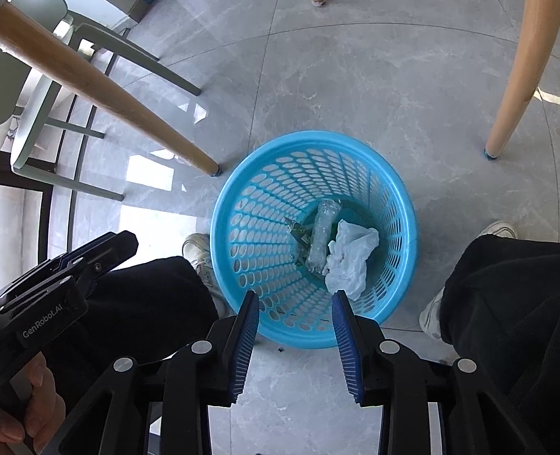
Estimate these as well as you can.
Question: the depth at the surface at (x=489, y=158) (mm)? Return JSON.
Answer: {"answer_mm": 433}

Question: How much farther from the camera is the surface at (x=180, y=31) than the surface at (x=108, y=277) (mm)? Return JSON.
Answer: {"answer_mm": 501}

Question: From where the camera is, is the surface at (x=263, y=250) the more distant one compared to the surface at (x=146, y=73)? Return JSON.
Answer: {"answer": false}

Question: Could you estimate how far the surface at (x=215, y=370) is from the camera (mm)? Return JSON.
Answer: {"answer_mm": 70}

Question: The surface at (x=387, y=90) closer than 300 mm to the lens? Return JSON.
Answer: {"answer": false}

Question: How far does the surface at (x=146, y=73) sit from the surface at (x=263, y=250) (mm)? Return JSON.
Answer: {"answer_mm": 986}

